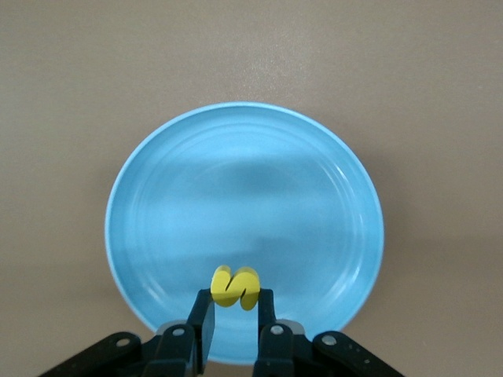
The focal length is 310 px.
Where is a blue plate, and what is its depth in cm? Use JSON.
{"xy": [238, 184], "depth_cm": 22.4}
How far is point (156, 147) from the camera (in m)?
0.207
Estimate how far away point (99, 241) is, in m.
0.241
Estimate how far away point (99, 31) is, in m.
0.208
